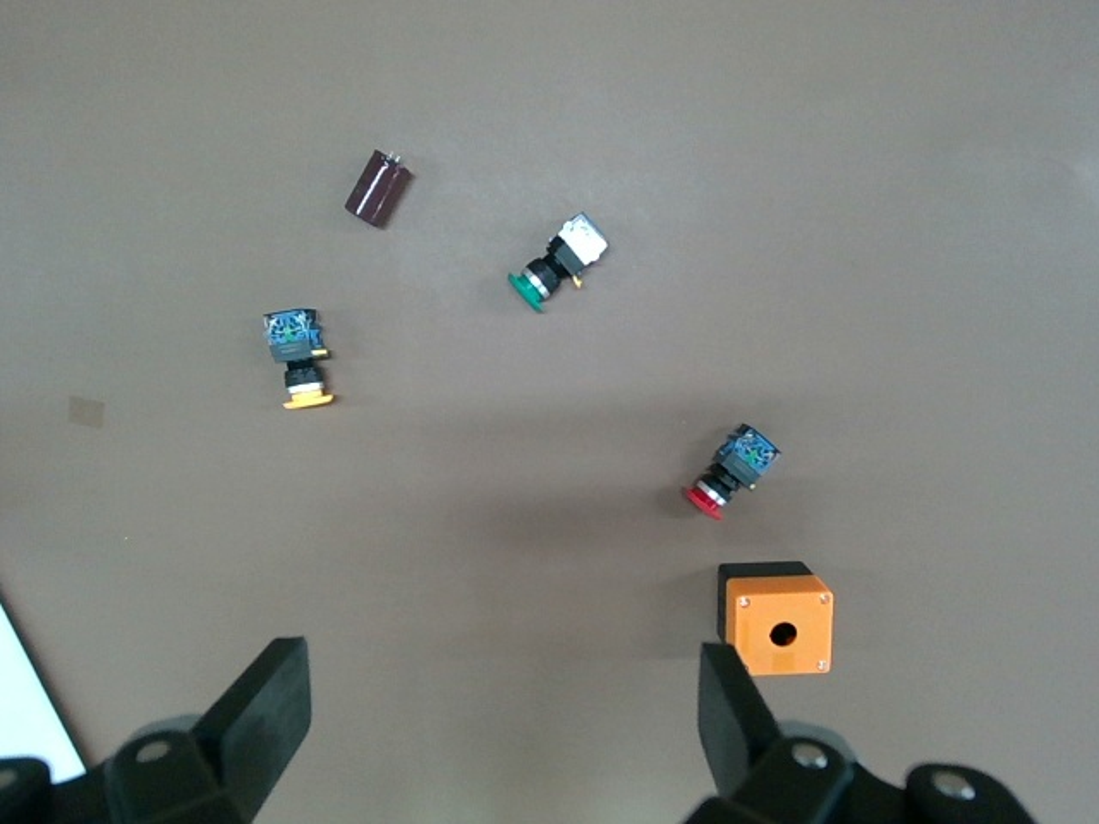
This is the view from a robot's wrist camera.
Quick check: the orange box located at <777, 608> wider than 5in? No
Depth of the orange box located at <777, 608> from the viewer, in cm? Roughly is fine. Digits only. 52
